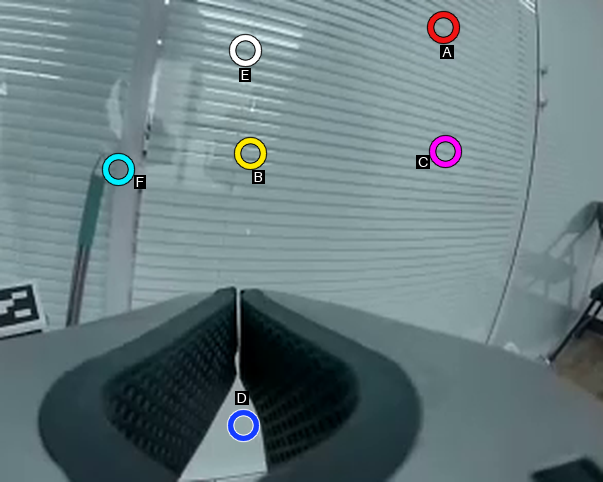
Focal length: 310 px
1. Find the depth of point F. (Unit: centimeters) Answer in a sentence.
Point F is at a depth of 39.8 cm.
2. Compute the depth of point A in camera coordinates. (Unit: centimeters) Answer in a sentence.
The scene depth at point A is 56.7 cm.
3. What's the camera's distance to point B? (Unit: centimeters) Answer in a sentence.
Along the camera's viewing axis, point B is 47.6 cm out.
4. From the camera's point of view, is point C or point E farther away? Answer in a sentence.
Of the pair point E and point C, the one farther out is point C.
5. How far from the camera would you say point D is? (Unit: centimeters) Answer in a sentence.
Point D sits 68.8 cm from the camera.
